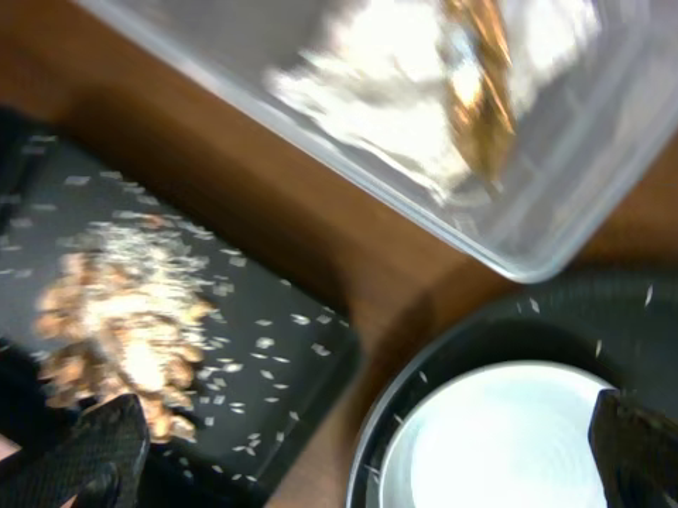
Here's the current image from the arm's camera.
how much distance between gripper fingers and the black tray at <27, 189> -> 0.316 m
